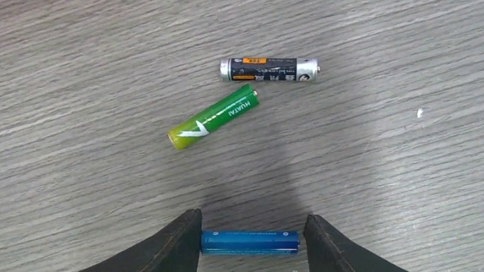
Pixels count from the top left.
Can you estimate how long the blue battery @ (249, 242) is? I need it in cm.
4.3
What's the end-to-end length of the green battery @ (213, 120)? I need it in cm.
4.3
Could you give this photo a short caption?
A gripper reaches for one of three batteries scattered on a wood-grain surface.
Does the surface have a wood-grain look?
Yes, it shows a greyish wood-grain pattern.
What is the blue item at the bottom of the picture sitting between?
It is between the two dark gripper fingers.
